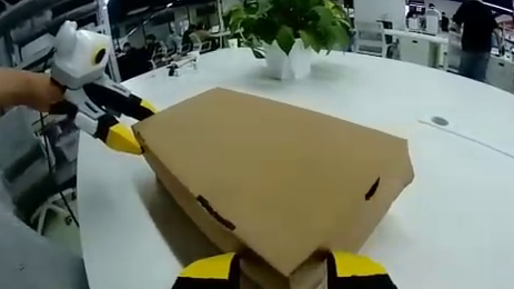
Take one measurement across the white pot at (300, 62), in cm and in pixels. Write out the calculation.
True span ≈ 14.1 cm
Opposite edges: (266, 62), (312, 58)
Span in pixels = √((312 − 266)² + (62 − 58)²) = 46 px
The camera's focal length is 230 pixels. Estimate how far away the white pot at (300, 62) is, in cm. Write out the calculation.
Distance from the camera = focal length × true span / span in pixels = 230 × 14.1 / 46 = 70.5 cm
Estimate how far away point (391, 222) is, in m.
0.22
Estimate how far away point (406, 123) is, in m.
0.40
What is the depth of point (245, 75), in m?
0.81
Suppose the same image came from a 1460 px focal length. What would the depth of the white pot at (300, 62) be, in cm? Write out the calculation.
Distance from the camera = focal length × true span / span in pixels = 1460 × 14.1 / 46 = 447.5 cm
